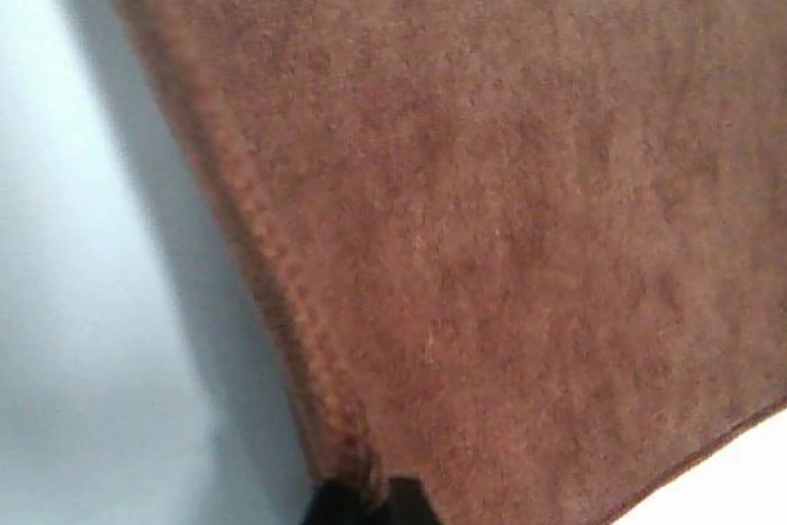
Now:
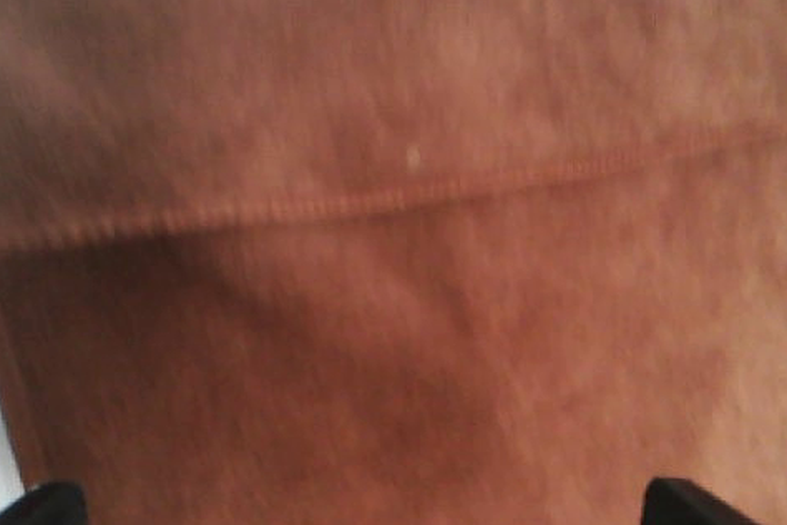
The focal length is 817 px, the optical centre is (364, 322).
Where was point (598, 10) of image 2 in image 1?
out of view
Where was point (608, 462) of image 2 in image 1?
out of view
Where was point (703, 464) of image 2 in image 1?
out of view
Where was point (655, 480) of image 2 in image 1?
on the gripper
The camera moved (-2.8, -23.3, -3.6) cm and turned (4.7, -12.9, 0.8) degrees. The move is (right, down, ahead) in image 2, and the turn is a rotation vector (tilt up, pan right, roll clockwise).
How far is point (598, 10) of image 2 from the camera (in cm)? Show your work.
In image 1: out of view, so can't triangulate
Depth by eye: about 21.8 cm
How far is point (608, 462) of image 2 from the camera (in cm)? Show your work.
In image 1: out of view, so can't triangulate
Depth by eye: about 20.8 cm
